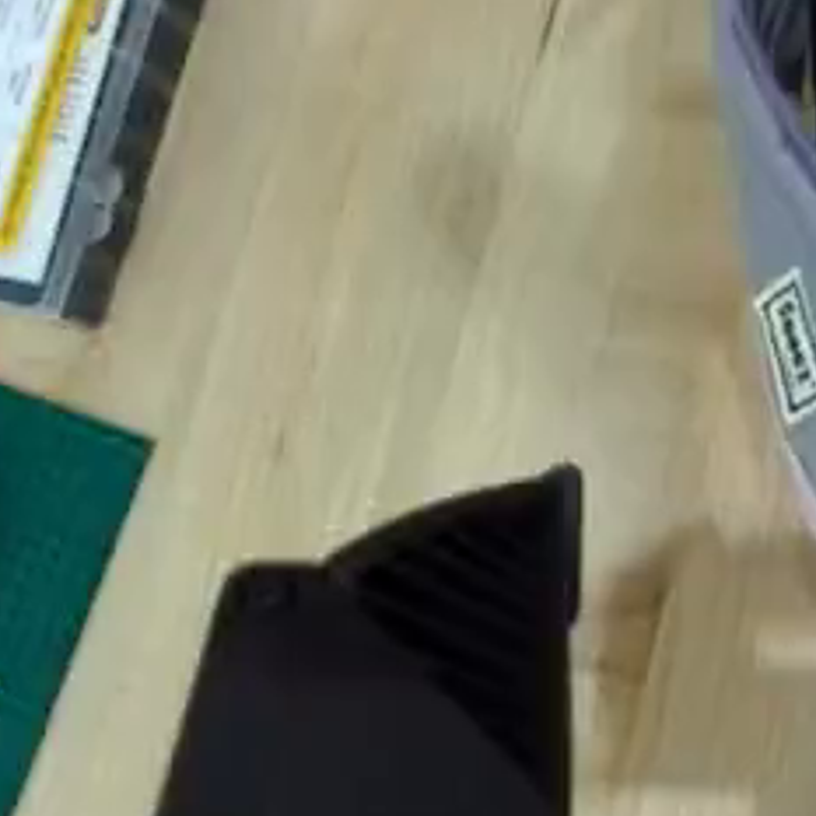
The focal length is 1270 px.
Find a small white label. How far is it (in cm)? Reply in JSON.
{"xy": [782, 302], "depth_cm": 36.2}
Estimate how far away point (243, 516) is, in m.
0.445
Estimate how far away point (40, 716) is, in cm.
44.8
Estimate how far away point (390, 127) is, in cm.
45.7
